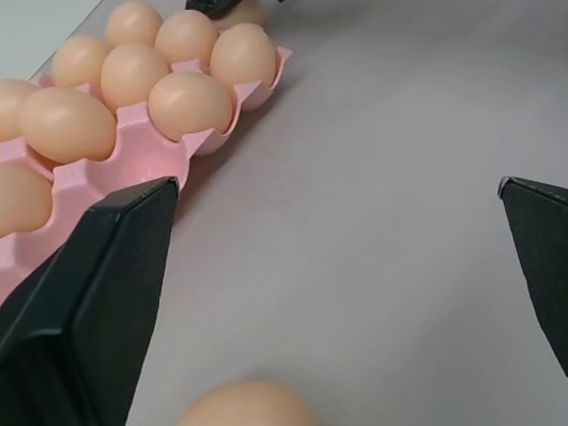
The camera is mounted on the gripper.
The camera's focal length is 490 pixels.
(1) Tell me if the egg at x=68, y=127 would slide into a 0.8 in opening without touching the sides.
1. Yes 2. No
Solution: 2.
